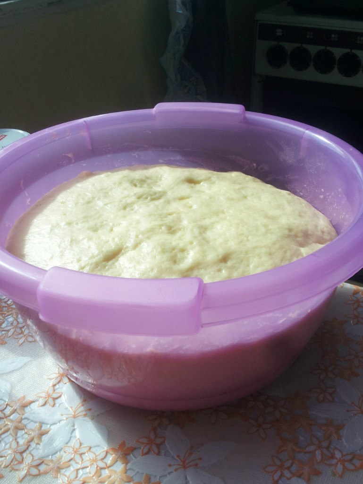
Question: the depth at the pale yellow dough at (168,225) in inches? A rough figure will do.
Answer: About 23 inches.

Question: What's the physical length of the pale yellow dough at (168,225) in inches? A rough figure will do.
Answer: 11 inches or so.

